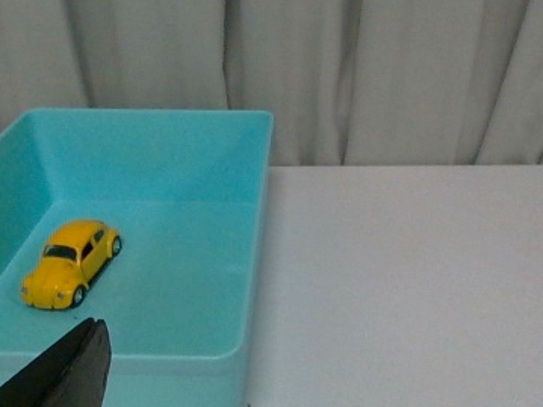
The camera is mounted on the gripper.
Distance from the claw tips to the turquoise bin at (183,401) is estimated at 0.240 meters.
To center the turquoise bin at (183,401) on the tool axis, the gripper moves 0.064 meters left and 0.182 meters down.
